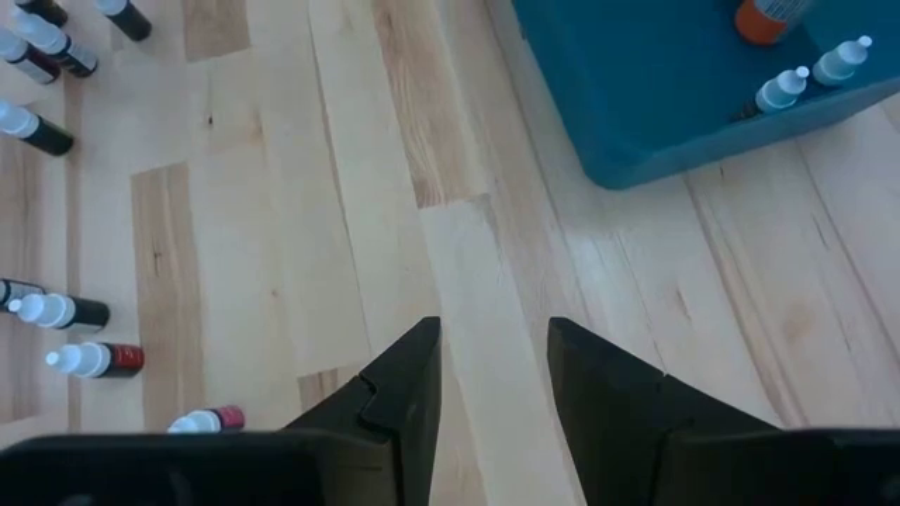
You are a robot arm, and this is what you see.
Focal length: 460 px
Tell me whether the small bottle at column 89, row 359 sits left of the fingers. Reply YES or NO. YES.
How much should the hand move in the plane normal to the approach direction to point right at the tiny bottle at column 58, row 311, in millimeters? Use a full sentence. The alignment correction needed for the tiny bottle at column 58, row 311 in the tool frame is 218 millimeters to the left and 56 millimeters down.
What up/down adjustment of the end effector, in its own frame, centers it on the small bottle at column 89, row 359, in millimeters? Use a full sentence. The up/down move of the end effector in its own frame that lines it up with the small bottle at column 89, row 359 is 74 millimeters down.
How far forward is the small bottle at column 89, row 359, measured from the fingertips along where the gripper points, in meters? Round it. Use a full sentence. The gripper's remaining advance to be level with the small bottle at column 89, row 359 is 0.10 meters.
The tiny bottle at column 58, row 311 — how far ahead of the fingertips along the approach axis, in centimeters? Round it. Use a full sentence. Depth-wise, along the approach, the tiny bottle at column 58, row 311 lies in front of the fingers by 12 centimeters.
